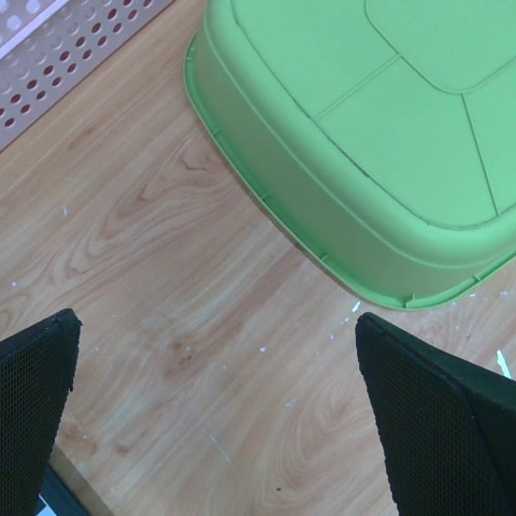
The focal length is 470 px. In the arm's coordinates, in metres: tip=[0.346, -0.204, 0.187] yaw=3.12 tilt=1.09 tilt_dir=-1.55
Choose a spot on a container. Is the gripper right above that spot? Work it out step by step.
Container: at (419, 137)
Spot straight below the gripper: (237, 344)
Gap right in the picture ≈ 0.102 m
Gap up in the picture ≈ 0.110 m
Picture right, in the arm's axes = (cos(yaw), sin(yaw)) = (cos(3.12), sin(3.12)) = (-1.000, 0.022)
Picture up, in the arm's axes = (-sin(yaw), cos(yaw)) = (-0.022, -1.000)
Move = gap right · picture right + gap up · picture up = 0.102 · (-1.000, 0.022) + 0.110 · (-0.022, -1.000) = (-0.104, -0.108) m
Target = tip + move = (0.346, -0.204) + (-0.104, -0.108) = (0.242, -0.312) m
Length of the move = √((-0.104)² + (-0.108)²) = 0.150 m
Lined up (within 0.02 m)? 0.150 ≥ 0.02, so no
